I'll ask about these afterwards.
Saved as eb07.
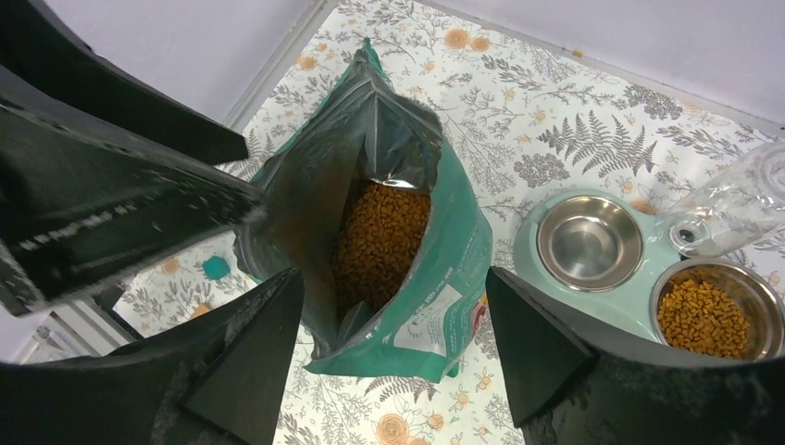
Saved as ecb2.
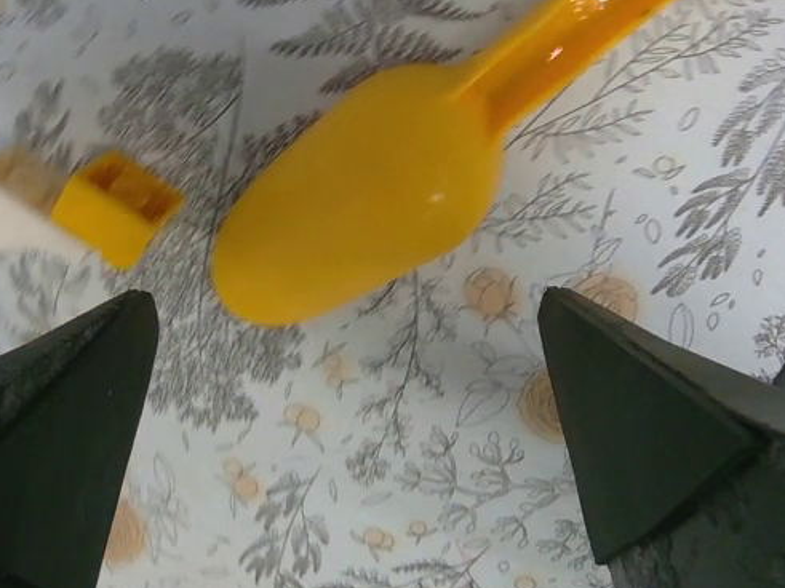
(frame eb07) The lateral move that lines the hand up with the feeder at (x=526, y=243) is 162 mm right.
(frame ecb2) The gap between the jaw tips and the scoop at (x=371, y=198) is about 64 mm.
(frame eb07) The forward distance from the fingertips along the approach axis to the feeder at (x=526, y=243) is 223 mm.
